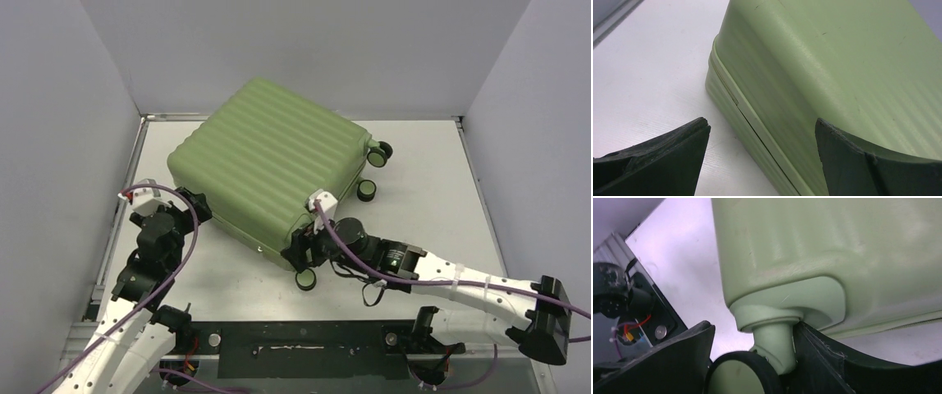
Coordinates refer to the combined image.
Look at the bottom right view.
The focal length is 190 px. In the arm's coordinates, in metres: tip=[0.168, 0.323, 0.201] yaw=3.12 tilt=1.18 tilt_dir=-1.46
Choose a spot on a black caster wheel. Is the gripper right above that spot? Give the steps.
Black caster wheel: at (741, 382)
Spot straight below the gripper: (752, 324)
Gap right in the image ≈ 0.007 m (as if seen from straight overhead; perspective puts the point's pixel left of the landing spot)
Gap up in the image ≈ -0.039 m
Image right, in the arm's axes = (cos(yaw), sin(yaw)) = (cos(3.12), sin(3.12)) = (-1.000, 0.022)
Image up, in the arm's axes = (-sin(yaw), cos(yaw)) = (-0.022, -1.000)
Move = gap right × image right + gap up × image up = 0.007 × (-1.000, 0.022) + (-0.039) × (-0.022, -1.000) = (-0.006, 0.039) m
Goal = tip + move = (0.168, 0.323) + (-0.006, 0.039) = (0.162, 0.362) m
Distance to move = √((-0.006)² + 0.039²) = 0.039 m
Lined up (within 0.02 m)? 0.039 ≥ 0.02, so no
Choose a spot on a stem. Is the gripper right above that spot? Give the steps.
Stem: at (776, 345)
Spot straight below the gripper: (752, 324)
Gap right in the image ≈ 0.024 m
Gap up in the image ≈ -0.018 m
Image right, in the arm's axes = (cos(yaw), sin(yaw)) = (cos(3.12), sin(3.12)) = (-1.000, 0.022)
Image up, in the arm's axes = (-sin(yaw), cos(yaw)) = (-0.022, -1.000)
Move = gap right × image right + gap up × image up = 0.024 × (-1.000, 0.022) + (-0.018) × (-0.022, -1.000) = (-0.024, 0.019) m
Goal = tip + move = (0.168, 0.323) + (-0.024, 0.019) = (0.144, 0.342) m
Distance to move = √((-0.024)² + 0.019²) = 0.031 m
Lined up (within 0.02 m)? 0.031 ≥ 0.02, so no
